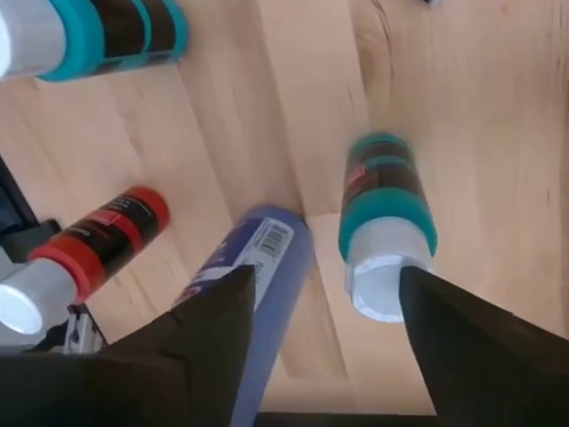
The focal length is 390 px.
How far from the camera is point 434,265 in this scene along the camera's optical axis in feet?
0.696

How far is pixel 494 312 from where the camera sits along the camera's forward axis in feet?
0.246

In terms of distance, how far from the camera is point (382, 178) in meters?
0.144

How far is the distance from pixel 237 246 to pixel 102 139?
0.386 ft

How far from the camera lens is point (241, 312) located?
8.6 centimetres

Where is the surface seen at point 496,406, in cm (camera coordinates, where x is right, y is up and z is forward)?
(3.6, -3.3, 6.4)

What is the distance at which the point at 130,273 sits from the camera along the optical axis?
0.277 m

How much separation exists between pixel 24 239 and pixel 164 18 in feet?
0.653

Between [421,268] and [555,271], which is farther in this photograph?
[555,271]

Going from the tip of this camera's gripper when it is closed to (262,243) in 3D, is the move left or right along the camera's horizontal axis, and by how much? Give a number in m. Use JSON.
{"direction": "left", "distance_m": 0.025}

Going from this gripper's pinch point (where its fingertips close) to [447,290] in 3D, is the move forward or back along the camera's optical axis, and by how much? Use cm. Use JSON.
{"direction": "back", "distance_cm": 2.2}

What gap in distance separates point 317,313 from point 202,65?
6.39 inches

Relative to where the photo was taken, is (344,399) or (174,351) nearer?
(174,351)

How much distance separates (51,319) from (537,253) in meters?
0.236

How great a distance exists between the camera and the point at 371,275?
0.361 ft

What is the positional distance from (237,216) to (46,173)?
0.437 feet

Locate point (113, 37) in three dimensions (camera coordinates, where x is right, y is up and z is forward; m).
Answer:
(-0.063, 0.065, 0.144)

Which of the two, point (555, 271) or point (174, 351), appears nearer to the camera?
point (174, 351)

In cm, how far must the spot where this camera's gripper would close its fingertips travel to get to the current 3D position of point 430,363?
3.2

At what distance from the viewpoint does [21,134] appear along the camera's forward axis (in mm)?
249

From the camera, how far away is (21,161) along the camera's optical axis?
0.848ft

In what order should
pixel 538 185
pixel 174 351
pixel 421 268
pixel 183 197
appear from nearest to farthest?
pixel 174 351
pixel 421 268
pixel 538 185
pixel 183 197

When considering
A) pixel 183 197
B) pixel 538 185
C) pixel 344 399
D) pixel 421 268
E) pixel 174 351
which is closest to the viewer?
pixel 174 351

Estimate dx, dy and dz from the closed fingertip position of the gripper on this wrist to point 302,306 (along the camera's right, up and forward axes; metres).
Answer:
(-0.003, -0.041, 0.141)

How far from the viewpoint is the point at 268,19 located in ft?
0.594

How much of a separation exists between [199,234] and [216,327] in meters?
0.181

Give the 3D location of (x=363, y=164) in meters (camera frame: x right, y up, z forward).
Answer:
(0.034, 0.021, 0.162)
